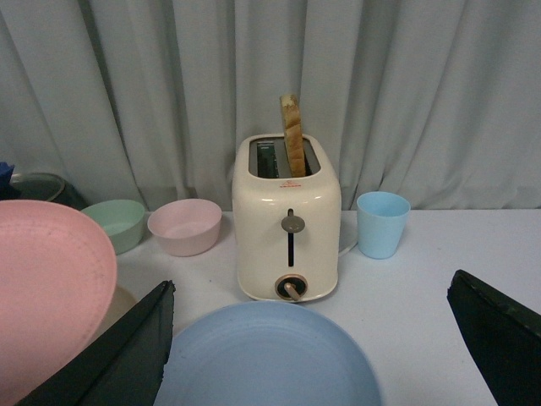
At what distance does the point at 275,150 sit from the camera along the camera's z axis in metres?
0.478

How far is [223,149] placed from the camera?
54.3 cm

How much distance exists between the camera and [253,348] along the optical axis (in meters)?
0.371

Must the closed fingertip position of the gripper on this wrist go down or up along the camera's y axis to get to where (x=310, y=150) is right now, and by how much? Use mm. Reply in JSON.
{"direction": "up", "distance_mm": 102}

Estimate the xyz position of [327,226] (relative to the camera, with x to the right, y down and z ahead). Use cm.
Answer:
(6.3, 2.1, 37.5)

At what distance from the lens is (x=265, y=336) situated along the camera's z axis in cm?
38.5

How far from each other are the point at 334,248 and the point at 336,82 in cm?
23.6

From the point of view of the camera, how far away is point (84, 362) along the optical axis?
0.068 meters

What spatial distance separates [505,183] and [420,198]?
0.143 metres

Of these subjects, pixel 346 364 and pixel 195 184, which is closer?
pixel 346 364

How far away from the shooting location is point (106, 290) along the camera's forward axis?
0.305m

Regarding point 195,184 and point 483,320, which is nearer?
point 483,320

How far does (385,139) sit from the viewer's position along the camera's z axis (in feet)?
1.719

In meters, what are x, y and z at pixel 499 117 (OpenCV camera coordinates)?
(0.346, -0.136, 0.506)

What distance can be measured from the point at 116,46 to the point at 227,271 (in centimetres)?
35.9

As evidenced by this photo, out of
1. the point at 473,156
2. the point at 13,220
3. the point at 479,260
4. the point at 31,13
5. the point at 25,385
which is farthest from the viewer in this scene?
the point at 473,156

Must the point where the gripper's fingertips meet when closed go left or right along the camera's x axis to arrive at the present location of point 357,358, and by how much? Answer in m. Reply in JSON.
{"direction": "right", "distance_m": 0.079}

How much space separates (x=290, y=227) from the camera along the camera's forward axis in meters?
0.340

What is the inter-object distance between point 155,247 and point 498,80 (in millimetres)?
574

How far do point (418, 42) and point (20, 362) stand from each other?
557 millimetres

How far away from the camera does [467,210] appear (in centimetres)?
62.0

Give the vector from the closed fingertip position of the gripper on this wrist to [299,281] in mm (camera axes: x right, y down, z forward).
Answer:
(26, 64, 295)

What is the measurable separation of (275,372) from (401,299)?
19.7cm

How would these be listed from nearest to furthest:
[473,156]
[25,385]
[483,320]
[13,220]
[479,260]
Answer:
[483,320] → [25,385] → [13,220] → [479,260] → [473,156]

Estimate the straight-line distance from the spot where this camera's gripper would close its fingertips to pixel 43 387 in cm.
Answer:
6.4

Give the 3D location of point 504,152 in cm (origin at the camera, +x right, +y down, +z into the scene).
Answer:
(37.8, -8.8, 54.0)

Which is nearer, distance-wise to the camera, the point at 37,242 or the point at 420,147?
the point at 37,242
